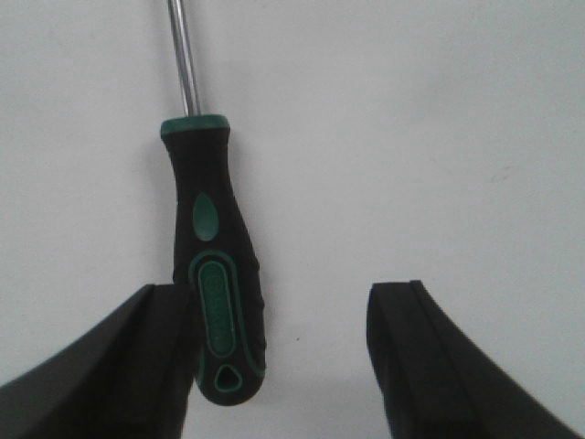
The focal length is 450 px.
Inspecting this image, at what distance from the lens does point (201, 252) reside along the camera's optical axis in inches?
6.34

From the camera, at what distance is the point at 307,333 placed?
7.77 inches

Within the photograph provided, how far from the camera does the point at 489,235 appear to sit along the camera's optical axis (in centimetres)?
20.3

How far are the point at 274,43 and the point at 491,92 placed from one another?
0.096 meters

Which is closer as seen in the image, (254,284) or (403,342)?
(403,342)

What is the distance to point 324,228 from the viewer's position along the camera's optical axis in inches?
7.63

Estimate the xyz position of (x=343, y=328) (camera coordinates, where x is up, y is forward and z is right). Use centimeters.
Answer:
(-5.7, 19.9, 2.7)

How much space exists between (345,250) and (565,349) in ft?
0.378

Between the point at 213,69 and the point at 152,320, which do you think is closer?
the point at 152,320

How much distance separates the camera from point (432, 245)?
7.90 inches

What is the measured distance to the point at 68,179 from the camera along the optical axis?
18.2 centimetres

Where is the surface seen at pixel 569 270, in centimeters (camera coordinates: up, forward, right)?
(-3.2, 20.8, 13.1)

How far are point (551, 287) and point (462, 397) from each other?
16.7 centimetres

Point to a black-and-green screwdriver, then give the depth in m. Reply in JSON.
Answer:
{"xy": [218, 284], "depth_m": 0.161}

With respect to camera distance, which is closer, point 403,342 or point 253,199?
point 403,342

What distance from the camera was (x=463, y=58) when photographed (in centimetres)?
19.5

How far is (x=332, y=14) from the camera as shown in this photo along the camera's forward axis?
0.619ft
